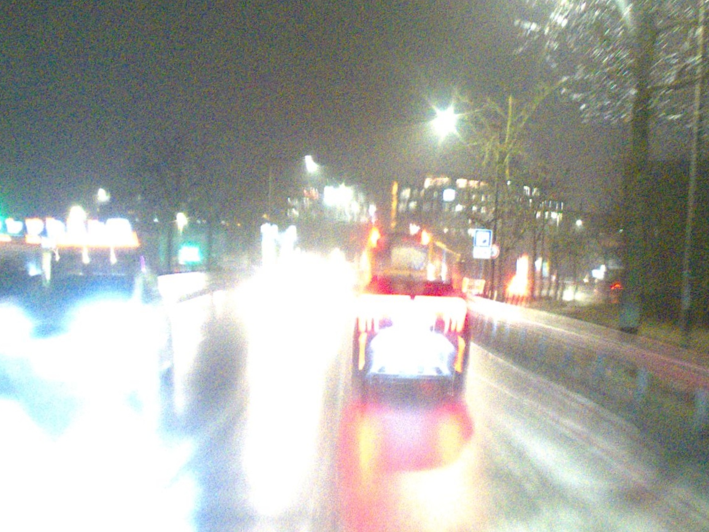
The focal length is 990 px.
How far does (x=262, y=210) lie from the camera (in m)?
64.5

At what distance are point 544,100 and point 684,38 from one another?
11.1m

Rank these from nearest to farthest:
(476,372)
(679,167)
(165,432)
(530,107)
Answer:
(165,432) → (476,372) → (530,107) → (679,167)

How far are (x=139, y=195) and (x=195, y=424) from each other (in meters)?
28.9

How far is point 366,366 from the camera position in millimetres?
13533

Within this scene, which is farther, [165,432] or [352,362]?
[352,362]

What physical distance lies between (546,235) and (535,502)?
56.1m

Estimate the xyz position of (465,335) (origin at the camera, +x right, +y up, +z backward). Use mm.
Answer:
(1524, -913, -13469)

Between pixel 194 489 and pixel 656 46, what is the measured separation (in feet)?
34.1

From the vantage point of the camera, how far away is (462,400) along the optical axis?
1349 centimetres

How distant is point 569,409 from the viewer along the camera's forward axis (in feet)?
38.6

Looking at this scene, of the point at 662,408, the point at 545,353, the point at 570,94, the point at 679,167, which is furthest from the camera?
the point at 679,167

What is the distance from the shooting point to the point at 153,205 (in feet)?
126

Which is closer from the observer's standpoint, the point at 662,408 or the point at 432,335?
the point at 662,408

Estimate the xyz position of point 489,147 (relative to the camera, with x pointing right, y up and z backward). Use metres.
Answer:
(3.51, 2.92, -25.53)

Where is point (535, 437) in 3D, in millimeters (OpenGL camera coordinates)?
(1807, -1642, -9809)

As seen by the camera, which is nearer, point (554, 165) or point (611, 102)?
point (611, 102)

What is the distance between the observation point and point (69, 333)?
13.0 m

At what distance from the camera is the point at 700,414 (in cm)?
970

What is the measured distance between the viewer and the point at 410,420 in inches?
528

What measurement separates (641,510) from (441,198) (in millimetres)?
28022

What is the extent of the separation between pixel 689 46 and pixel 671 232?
1799cm

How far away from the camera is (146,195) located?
37995 mm
